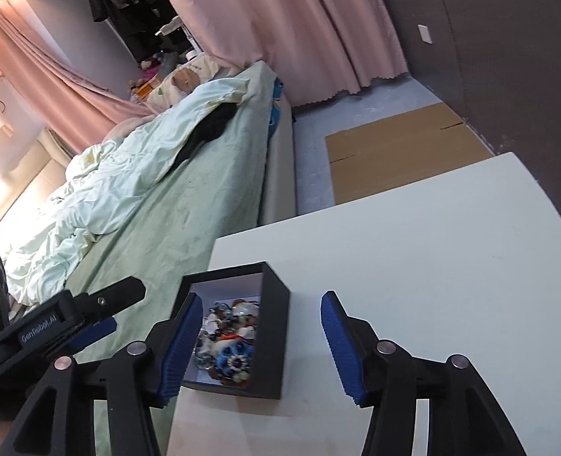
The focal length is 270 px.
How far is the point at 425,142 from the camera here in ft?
3.151

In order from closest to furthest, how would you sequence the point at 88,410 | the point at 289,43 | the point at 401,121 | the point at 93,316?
the point at 88,410 → the point at 93,316 → the point at 401,121 → the point at 289,43

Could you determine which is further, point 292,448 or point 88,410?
point 292,448

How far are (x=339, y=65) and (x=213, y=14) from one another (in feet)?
2.507

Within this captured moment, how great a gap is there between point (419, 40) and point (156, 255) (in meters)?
1.454

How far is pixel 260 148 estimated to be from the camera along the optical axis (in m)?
0.747

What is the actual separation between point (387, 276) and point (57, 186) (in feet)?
8.221

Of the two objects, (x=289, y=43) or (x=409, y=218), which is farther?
(x=289, y=43)

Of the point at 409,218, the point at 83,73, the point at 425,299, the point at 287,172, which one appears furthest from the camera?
the point at 83,73

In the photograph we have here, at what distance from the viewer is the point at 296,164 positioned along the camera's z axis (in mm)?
1280

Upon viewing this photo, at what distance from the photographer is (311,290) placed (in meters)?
0.268

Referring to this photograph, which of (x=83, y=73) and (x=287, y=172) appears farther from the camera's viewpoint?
(x=83, y=73)

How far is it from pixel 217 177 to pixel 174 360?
51.7cm

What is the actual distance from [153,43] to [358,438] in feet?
8.333

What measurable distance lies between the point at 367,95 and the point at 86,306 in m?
1.709

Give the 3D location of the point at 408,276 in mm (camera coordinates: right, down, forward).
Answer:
(121, 45, 226)

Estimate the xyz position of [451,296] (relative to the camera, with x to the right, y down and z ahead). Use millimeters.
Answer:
(152, 59, 193)

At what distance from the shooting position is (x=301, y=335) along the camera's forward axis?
23.9cm

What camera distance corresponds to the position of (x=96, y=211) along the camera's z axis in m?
0.665

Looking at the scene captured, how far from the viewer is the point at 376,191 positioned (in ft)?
3.040

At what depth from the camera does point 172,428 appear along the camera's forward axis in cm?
21.2

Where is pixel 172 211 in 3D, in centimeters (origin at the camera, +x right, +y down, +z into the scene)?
(-23.3, -3.6, 54.2)

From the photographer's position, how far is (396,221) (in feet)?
0.890
